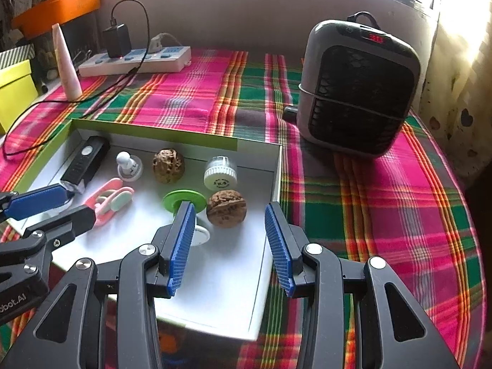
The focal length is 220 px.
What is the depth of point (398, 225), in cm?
15.2
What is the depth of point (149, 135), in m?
0.20
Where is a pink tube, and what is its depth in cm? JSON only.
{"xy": [65, 66], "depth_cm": 27.4}
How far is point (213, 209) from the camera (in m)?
0.15
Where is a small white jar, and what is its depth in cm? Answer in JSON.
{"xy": [220, 173], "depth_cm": 16.7}
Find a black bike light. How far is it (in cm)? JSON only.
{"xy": [86, 163], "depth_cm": 18.2}
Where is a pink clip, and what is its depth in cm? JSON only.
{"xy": [110, 198], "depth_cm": 16.0}
